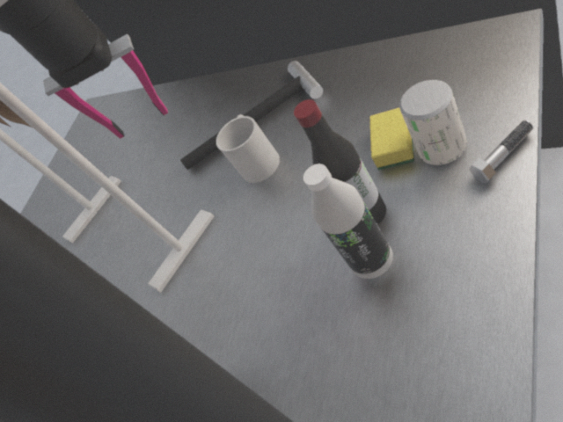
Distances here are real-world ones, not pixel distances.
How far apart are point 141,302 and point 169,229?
0.478ft

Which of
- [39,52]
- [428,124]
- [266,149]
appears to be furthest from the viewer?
[266,149]

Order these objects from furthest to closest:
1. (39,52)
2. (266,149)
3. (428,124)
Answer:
1. (266,149)
2. (428,124)
3. (39,52)

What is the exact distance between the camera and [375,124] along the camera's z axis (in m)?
0.881

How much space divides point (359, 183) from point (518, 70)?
34.2 cm

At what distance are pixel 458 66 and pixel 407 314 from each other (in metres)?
0.452

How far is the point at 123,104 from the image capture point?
4.454ft

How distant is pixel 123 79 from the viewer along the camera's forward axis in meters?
2.772

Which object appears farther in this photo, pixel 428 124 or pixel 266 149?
pixel 266 149

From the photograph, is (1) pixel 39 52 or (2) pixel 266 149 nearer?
(1) pixel 39 52

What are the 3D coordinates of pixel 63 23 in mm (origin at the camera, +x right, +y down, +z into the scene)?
(-222, -192, 569)

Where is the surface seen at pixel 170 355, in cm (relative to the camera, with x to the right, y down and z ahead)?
(-5.9, 7.7, 29.4)

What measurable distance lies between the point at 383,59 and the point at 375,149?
0.832 feet

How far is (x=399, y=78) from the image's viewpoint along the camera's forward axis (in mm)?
967

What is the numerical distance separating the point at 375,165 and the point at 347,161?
17.9 cm

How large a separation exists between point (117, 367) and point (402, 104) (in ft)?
1.997

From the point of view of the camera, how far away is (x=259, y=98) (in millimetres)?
1119

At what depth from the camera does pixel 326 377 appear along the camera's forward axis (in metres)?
0.711

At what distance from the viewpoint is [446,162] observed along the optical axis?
0.809 metres

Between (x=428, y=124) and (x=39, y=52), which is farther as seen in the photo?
(x=428, y=124)

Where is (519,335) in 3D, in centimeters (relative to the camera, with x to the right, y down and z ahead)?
(27.6, 14.4, 63.2)

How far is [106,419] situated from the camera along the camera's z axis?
0.871 ft

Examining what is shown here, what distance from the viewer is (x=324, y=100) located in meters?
1.026
